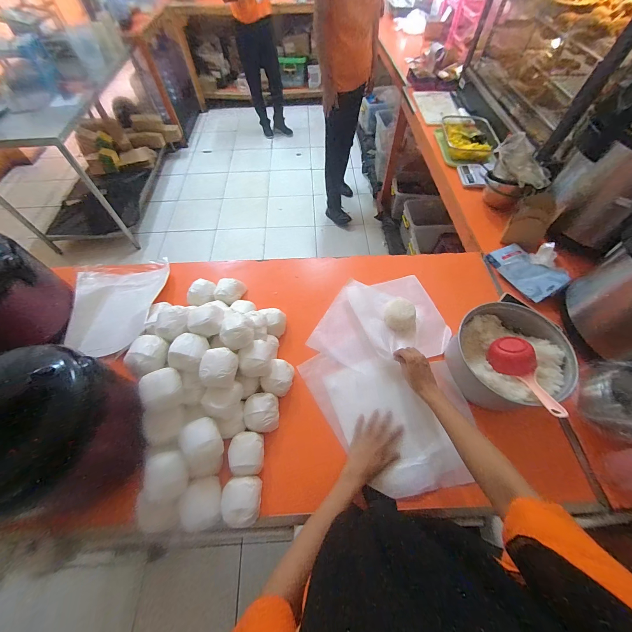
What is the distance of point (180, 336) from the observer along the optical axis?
60.0 centimetres

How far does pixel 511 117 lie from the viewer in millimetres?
1164

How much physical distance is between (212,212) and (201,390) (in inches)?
91.13

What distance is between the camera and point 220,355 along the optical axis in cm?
56.3

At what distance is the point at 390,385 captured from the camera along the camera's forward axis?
86.3cm

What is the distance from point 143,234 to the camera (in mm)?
2232

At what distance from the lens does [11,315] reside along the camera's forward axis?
618 millimetres

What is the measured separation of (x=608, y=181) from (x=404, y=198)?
1.404 meters

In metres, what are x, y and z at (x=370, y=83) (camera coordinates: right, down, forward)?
(0.353, -1.514, 1.767)

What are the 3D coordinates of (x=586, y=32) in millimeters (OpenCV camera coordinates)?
(934, -980, 938)

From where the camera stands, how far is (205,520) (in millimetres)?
505

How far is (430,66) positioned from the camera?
6.106 feet

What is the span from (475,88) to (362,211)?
1.368 meters

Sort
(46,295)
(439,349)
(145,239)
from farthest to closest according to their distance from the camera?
(145,239) → (439,349) → (46,295)

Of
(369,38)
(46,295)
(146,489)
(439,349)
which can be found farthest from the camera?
(369,38)

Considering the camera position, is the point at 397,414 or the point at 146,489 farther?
the point at 397,414

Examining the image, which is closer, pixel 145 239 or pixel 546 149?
pixel 546 149

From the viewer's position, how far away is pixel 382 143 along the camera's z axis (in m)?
2.115

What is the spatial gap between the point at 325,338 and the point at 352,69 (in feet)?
5.931

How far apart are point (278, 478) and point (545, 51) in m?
1.934

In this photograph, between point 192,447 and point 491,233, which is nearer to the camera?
point 192,447

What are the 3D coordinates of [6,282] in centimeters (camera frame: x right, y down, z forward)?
(-68.2, -7.4, 59.9)

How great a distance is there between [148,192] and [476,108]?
7.849 feet
